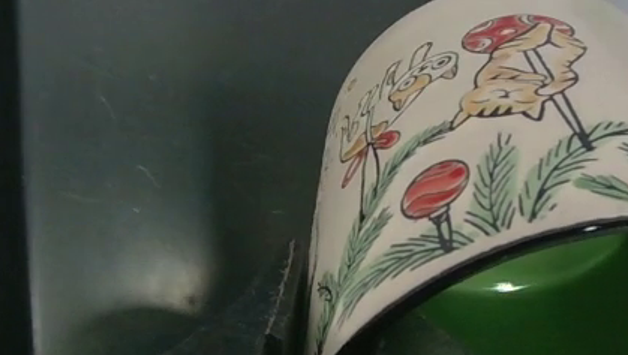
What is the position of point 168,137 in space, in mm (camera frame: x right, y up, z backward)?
(-72, 20, -325)

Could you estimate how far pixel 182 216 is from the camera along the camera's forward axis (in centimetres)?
32.6

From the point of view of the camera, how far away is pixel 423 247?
0.085 metres

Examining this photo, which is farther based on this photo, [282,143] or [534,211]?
[282,143]

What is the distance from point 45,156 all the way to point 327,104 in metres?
0.141

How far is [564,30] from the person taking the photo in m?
0.115

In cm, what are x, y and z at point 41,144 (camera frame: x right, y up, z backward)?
(-13.2, 1.6, -31.6)

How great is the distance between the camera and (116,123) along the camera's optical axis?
1.053 feet

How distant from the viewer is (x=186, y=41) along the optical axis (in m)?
0.326

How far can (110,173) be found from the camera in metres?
0.321

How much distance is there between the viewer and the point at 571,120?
0.093m

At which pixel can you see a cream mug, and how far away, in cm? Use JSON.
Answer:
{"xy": [525, 137], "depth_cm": 9.3}

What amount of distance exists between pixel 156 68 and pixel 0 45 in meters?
0.072

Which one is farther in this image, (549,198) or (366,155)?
(366,155)

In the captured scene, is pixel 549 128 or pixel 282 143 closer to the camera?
pixel 549 128

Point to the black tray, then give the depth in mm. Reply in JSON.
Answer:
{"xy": [182, 75], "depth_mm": 326}

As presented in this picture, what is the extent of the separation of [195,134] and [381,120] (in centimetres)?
22.2

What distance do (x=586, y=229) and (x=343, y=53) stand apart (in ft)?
0.890

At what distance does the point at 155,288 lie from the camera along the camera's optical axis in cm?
32.5
